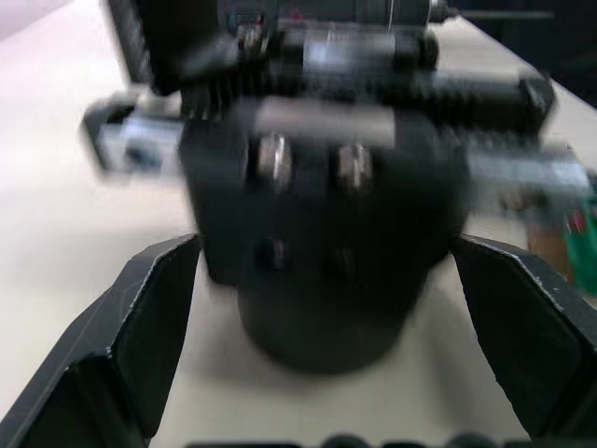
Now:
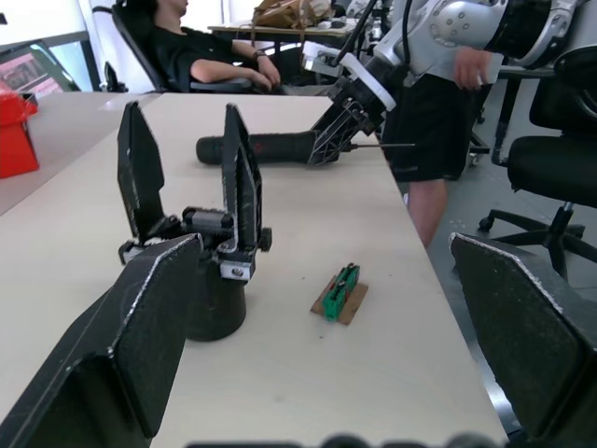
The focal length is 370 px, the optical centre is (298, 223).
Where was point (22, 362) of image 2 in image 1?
out of view
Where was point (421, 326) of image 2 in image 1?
out of view
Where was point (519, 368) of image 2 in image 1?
on the gripper
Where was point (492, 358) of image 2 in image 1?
on the gripper
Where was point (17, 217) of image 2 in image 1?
out of view
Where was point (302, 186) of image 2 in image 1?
hidden
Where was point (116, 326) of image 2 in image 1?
on the gripper
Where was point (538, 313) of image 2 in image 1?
on the gripper
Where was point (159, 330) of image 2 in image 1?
on the gripper
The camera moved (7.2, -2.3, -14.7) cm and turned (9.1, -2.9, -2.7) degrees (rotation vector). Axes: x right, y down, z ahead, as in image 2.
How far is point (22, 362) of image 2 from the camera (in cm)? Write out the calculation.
Same point in image 1: out of view, so can't triangulate
Estimated depth ~ 21.4 cm
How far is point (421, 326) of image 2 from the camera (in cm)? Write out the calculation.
Same point in image 1: out of view, so can't triangulate
Estimated depth ~ 24.0 cm
